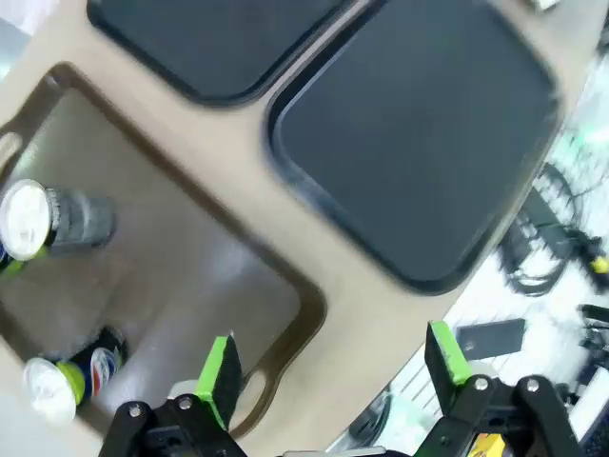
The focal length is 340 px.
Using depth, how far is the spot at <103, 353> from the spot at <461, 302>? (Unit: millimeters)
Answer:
507 mm
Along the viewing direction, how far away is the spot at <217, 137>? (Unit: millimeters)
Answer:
307 mm
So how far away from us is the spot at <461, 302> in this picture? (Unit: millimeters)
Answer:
522 mm
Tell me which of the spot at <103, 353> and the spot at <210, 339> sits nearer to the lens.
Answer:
the spot at <103, 353>
